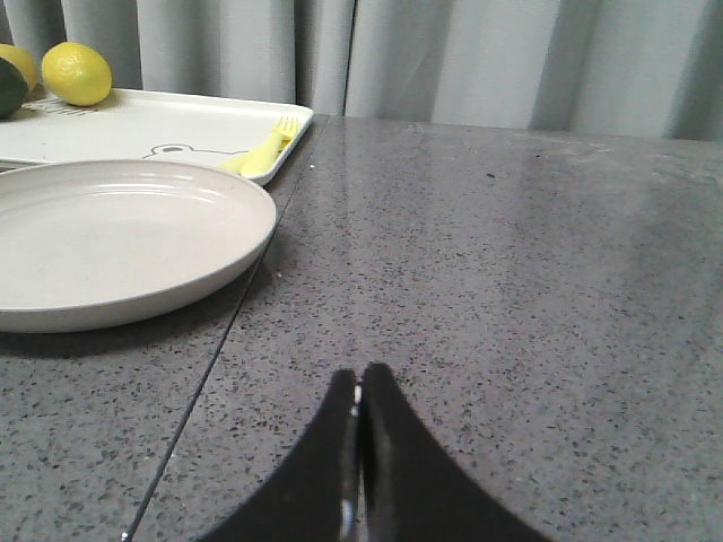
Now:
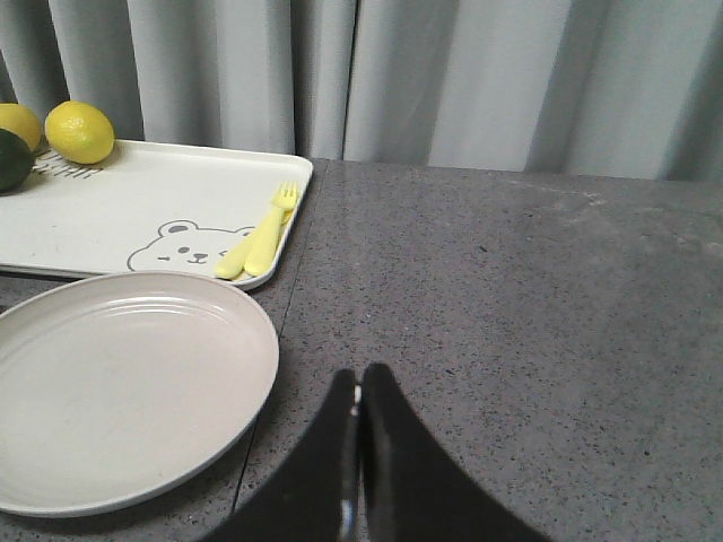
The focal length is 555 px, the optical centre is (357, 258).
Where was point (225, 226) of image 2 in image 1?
[221, 149]
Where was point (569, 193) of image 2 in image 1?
[576, 144]
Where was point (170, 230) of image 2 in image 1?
[163, 150]
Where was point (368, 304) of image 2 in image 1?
[372, 207]
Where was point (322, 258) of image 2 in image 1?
[323, 175]
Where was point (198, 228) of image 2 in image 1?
[193, 150]
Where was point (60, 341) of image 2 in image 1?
[39, 217]
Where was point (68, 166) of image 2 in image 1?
[62, 107]
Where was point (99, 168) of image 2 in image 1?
[94, 110]
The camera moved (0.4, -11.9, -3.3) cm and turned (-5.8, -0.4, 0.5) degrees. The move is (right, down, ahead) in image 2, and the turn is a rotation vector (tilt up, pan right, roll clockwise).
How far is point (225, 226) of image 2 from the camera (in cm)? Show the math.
In image 1: (221, 149)
Lens distortion: small
Without the rotation = (221, 149) rotated by (5.8, 0.4, -0.5) degrees = (220, 91)
Parallax in y = 91 - 226 = -135 px
Pixels from centre = 91 - 258 = -167 px
Depth = (focal length * move down - pixels from centre * move ahead) / parallax = (555 * (-11.9) - (-167) * (-3.3)) / (-135) = (-6604.5 - 551.1) / (-135) = -7155.6 / (-135) = 53.0 cm
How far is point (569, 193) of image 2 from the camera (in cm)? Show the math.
In image 1: (576, 144)
Lens distortion: small
Without the rotation = (576, 144) rotated by (5.8, 0.4, -0.5) degrees = (585, 82)
Parallax in y = 82 - 193 = -111 px
Pixels from centre = 82 - 258 = -176 px
Depth = (focal length * move down - pixels from centre * move ahead) / parallax = (555 * (-11.9) - (-176) * (-3.3)) / (-111) = (-6604.5 - 580.8) / (-111) = -7185.3 / (-111) = 64.7 cm
